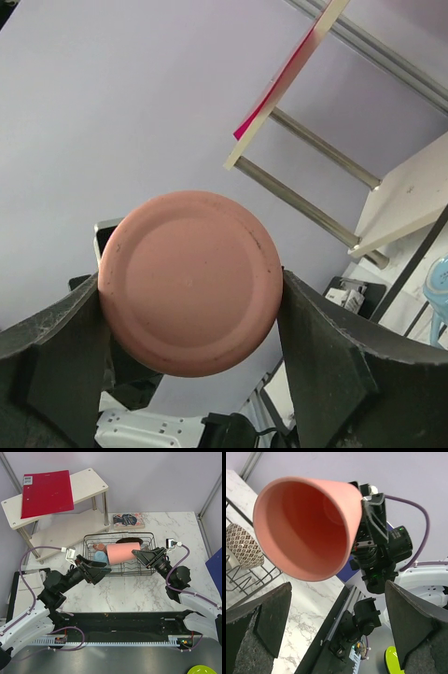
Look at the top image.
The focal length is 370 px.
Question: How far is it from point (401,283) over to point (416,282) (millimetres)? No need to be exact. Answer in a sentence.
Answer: It's about 192mm.

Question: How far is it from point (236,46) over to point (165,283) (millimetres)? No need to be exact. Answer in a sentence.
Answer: It's about 793mm.

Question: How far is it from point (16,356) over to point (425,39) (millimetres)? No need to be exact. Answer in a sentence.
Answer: It's about 875mm.

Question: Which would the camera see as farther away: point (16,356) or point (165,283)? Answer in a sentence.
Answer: Point (165,283) is the more distant one.

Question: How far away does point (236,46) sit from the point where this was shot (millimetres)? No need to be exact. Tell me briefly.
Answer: About 799mm from the camera.

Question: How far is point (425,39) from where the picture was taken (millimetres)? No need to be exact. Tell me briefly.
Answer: 725mm, roughly.

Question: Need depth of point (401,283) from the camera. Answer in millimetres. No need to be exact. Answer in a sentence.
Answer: It's 410mm away.

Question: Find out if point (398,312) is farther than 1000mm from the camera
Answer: No

